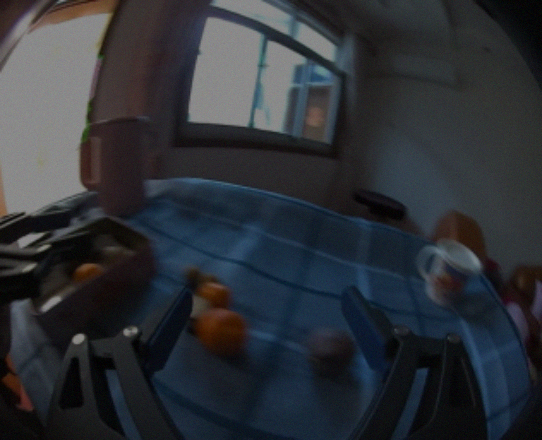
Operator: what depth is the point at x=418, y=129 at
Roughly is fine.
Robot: The depth is 1.6 metres.
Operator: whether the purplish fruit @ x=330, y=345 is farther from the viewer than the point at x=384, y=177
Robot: no
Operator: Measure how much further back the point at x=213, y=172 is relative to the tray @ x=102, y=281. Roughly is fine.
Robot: 1.2 metres farther.
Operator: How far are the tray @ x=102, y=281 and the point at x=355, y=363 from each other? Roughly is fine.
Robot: They're about 0.3 metres apart.
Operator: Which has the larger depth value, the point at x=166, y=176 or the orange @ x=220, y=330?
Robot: The point at x=166, y=176 is deeper.
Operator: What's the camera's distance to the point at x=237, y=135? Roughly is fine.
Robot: 1.4 metres, roughly.
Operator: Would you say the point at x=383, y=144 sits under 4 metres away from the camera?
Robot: yes
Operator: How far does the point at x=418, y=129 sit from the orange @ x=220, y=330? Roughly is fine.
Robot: approx 2.6 metres
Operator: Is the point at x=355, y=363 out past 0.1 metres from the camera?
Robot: yes
